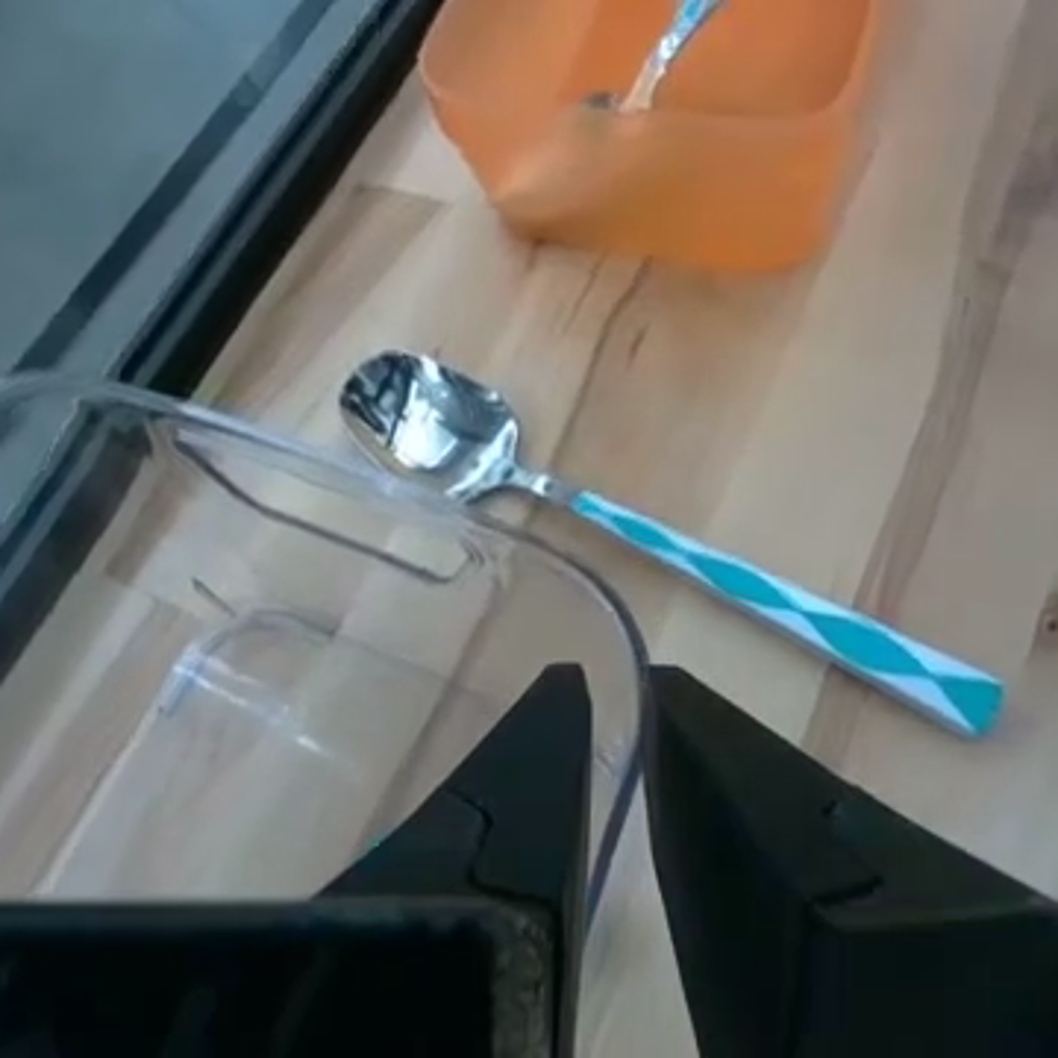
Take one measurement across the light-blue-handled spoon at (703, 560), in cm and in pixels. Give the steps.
Physical size ≈ 19.8 cm
Edges: (348, 383), (1000, 709)
Size in pixels = sqrt((1000 - 348)^2 + (709 - 383)^2) = 729 px
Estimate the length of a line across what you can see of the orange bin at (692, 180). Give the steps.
Physical size ≈ 11.7 cm
Edges: (451, 135), (853, 135)
Size in pixels = 853 - 451 = 402 px
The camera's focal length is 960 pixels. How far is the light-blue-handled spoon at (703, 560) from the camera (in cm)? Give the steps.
Depth = focal length * physical size / size in pixels = 960 * 19.8 / 729 = 26.1 cm
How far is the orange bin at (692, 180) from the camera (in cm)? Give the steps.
Depth = focal length * physical size / size in pixels = 960 * 11.7 / 402 = 27.9 cm
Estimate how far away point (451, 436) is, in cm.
27.9
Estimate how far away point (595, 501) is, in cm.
26.8
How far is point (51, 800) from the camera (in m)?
0.28
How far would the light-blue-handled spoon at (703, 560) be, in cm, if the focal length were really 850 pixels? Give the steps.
Depth = focal length * physical size / size in pixels = 850 * 19.8 / 729 = 23.1 cm
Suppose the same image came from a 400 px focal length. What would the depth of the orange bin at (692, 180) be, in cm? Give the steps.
Depth = focal length * physical size / size in pixels = 400 * 11.7 / 402 = 11.6 cm
